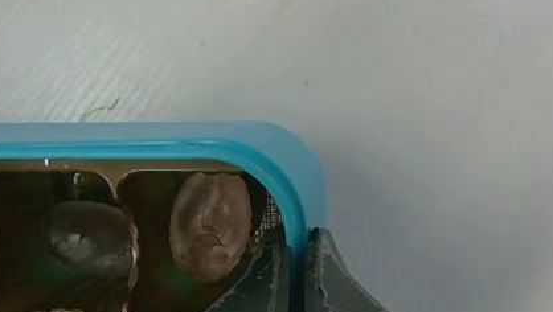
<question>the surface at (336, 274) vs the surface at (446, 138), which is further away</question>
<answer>Between the surface at (336, 274) and the surface at (446, 138), the one lying at greater depth is the surface at (446, 138).</answer>
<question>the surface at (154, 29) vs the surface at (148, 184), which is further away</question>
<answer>Between the surface at (154, 29) and the surface at (148, 184), the one lying at greater depth is the surface at (154, 29).</answer>
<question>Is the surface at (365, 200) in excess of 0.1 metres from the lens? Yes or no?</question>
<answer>yes</answer>
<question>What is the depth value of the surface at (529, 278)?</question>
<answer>From the viewpoint of this photo, the surface at (529, 278) is 0.221 metres away.</answer>
